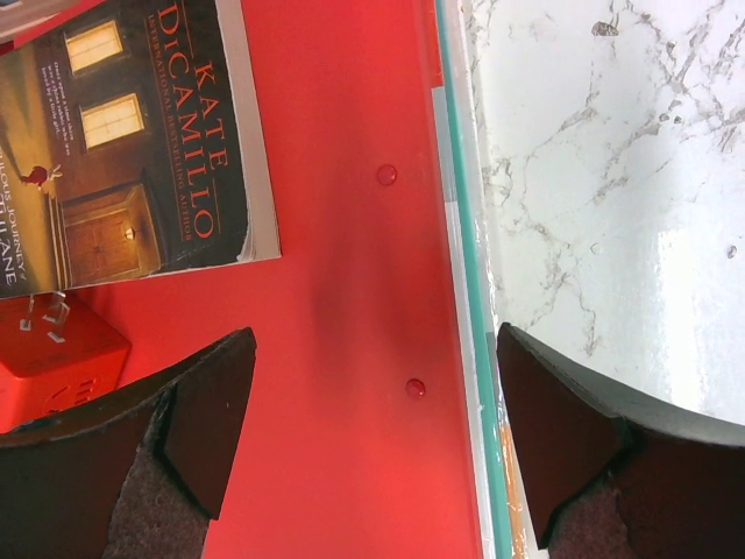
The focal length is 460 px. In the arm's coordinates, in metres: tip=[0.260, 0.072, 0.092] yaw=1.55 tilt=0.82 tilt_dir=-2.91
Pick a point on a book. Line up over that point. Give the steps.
Book: at (135, 169)
Where the gripper would land: (399, 319)
Offset right in the image: about -0.125 m
Offset up in the image: about 0.065 m
Image right, in the arm's axes = (cos(yaw), sin(yaw)) = (cos(1.55), sin(1.55)) = (0.021, 1.000)
Image up, in the arm's axes = (-sin(yaw), cos(yaw)) = (-1.000, 0.021)
Move = offset right * image right + offset up * image up = -0.125 * (0.021, 1.000) + 0.065 * (-1.000, 0.021) = (-0.068, -0.124) m
Target = tip + move = (0.260, 0.072) + (-0.068, -0.124) = (0.192, -0.052) m
Distance to move = sqrt((-0.068)^2 + (-0.124)^2) = 0.141 m
Lined up before the move (within 0.02 m)? 0.141 >= 0.02, so no
